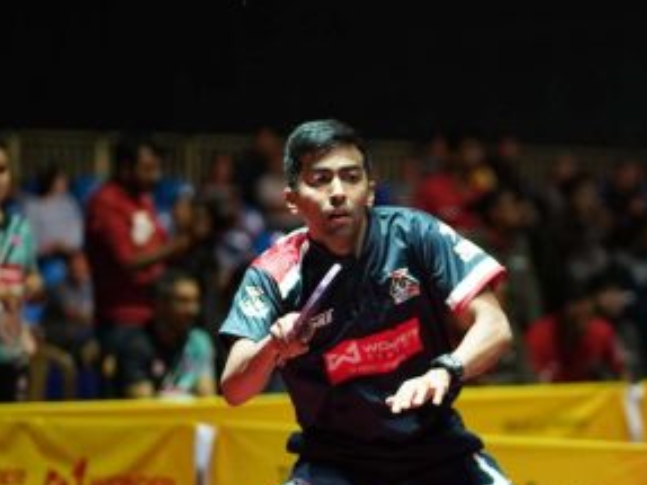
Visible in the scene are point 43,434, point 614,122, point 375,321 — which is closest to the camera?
point 375,321

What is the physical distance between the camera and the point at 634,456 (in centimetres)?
844

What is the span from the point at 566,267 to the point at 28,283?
13.2ft

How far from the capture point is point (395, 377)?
630 cm

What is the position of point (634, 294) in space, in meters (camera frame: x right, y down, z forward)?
(1.80, 0.30, 14.34)

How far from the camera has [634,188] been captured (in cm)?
1584

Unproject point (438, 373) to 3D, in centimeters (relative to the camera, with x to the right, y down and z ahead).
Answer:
(27, 31, 584)

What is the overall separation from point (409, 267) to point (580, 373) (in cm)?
692

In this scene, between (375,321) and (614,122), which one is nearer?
(375,321)

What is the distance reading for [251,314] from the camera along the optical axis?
244 inches

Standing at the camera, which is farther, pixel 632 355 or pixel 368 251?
pixel 632 355

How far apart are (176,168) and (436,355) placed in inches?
335

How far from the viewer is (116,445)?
1007 centimetres

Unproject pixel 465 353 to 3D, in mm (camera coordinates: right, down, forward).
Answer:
(348, 271, 6090)

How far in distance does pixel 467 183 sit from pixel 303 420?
7.31 metres

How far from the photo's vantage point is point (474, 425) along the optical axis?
1092cm

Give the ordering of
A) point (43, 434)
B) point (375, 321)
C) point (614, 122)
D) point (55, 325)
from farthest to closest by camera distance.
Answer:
point (614, 122), point (55, 325), point (43, 434), point (375, 321)

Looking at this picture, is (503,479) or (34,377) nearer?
(503,479)

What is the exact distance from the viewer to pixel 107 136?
47.3 feet

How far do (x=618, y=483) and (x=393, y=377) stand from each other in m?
2.36

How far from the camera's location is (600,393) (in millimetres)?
11438

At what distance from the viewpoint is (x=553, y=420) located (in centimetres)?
1133

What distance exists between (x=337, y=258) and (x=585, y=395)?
5.24 meters
